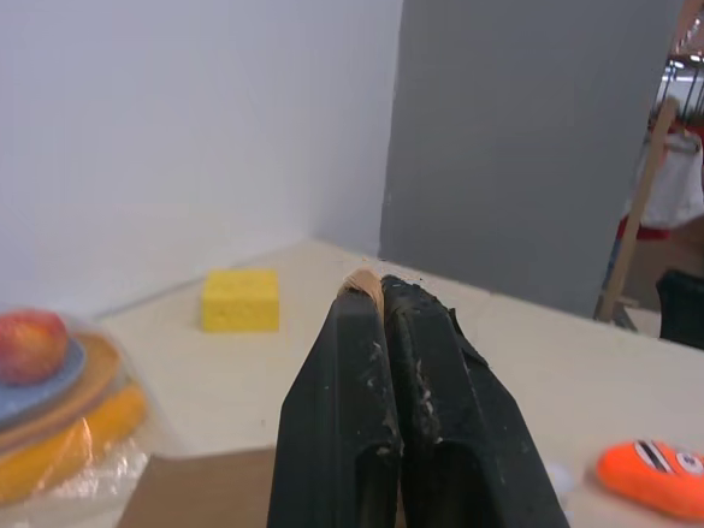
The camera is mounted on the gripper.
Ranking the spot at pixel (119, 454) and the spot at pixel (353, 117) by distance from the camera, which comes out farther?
the spot at pixel (353, 117)

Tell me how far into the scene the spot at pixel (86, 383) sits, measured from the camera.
43.0 cm

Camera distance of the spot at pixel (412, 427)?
6.1 cm

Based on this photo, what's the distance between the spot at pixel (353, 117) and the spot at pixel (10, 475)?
78.1 cm

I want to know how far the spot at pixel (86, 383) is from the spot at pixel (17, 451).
8.0 cm

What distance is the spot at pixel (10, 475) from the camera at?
34.9 cm

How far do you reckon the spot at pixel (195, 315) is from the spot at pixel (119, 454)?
26.4 cm

